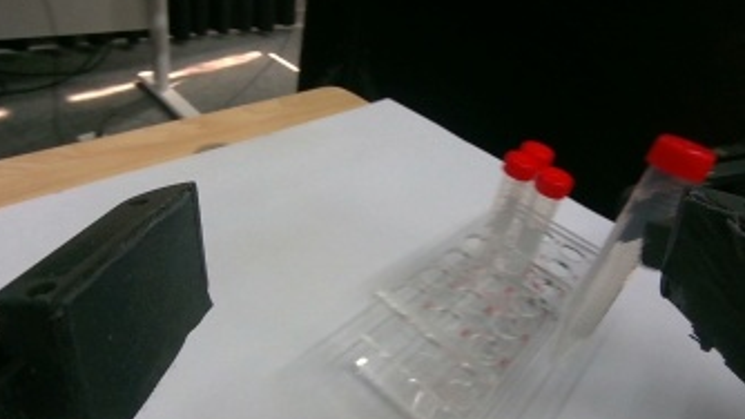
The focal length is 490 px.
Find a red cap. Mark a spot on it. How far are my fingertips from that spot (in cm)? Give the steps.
Where the fingertips would meet: at (429, 217), depth ≈ 11.4 cm
Red cap: at (679, 157), depth ≈ 18.0 cm
Forward = object depth − fingertip depth = 18.0 − 11.4 = 6.6 cm
Right of the fingertips ≈ 9.9 cm
Down from the fingertips ≈ -1.8 cm
Distance = √(forward² + right² + down²) = √(6.6² + 9.9² + (-1.8)²) = 12.0 cm
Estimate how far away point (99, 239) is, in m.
0.066
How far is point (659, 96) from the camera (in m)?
1.014
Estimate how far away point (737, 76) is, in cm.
91.2
